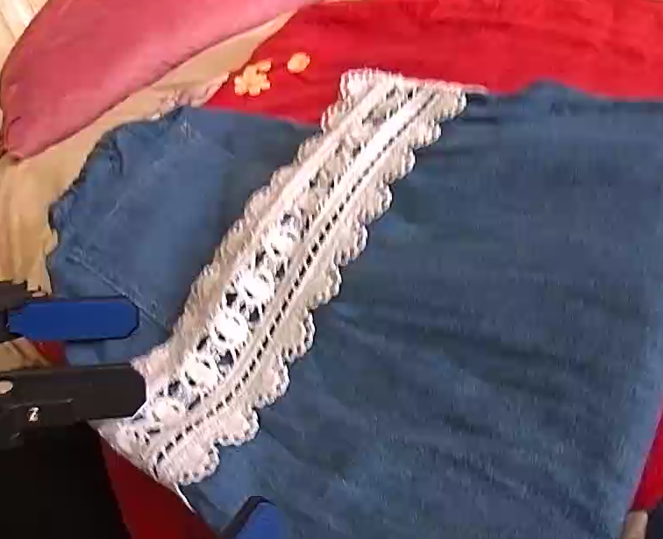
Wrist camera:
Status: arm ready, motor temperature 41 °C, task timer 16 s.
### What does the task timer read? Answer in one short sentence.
The task timer reads 16 s.

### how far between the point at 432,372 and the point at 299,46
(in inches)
They're about 14.7in apart.

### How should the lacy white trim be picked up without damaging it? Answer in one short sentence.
Grip it gently by a solid part and avoid snagging its holes or scalloped edges.

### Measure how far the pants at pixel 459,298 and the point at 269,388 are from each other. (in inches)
approx 2.8in

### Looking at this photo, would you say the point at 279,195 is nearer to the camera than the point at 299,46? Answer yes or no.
Yes

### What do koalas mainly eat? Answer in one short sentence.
Koalas mainly eat eucalyptus leaves.

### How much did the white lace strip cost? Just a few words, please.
Can't tell from the photo.

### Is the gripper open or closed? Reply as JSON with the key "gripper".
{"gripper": "open"}

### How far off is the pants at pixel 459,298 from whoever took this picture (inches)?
It's roughly 6.7in from the lens.

